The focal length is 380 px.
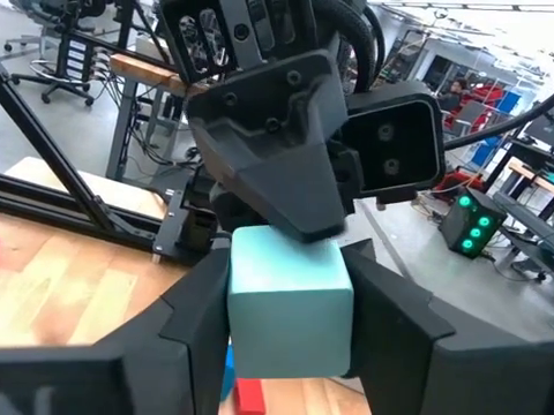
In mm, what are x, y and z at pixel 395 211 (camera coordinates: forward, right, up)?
(3631, 1122, -37)

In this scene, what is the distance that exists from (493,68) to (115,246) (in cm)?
568.3

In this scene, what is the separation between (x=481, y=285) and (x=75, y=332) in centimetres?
313.7

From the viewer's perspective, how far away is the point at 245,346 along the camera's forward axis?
9.1 cm

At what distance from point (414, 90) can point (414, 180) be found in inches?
1.84

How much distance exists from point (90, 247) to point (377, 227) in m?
2.844

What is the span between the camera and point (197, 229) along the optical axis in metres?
0.566

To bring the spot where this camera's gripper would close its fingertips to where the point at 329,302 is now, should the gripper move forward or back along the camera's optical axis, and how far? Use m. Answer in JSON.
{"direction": "back", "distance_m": 0.022}

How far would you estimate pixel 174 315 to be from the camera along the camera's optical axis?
0.066m

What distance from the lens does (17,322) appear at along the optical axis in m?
0.384

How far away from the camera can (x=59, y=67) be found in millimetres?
2791

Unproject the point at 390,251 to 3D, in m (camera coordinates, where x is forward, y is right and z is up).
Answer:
(2.843, 0.844, -0.331)

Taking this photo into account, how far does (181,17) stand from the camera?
166mm

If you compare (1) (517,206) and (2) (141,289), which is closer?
(2) (141,289)

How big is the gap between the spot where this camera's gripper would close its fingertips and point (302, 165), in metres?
0.031

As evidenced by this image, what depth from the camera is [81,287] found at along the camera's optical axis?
1.503ft

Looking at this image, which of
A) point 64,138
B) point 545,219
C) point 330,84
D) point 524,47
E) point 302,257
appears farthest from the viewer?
point 524,47

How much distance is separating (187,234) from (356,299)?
0.506 meters

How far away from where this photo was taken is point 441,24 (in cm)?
480.3

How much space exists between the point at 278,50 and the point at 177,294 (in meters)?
0.122

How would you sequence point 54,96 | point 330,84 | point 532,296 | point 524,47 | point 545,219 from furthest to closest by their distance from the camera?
point 524,47 > point 545,219 > point 532,296 > point 54,96 > point 330,84

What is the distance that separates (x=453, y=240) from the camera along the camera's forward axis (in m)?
3.361

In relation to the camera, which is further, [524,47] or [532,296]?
[524,47]

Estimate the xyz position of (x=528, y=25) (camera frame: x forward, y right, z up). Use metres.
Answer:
(4.610, 3.008, 2.184)

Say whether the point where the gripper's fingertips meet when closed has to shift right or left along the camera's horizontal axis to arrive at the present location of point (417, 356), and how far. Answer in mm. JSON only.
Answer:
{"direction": "right", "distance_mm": 21}

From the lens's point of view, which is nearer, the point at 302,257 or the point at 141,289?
the point at 302,257

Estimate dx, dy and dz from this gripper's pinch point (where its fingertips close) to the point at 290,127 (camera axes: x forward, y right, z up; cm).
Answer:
(2.9, 0.2, 4.7)
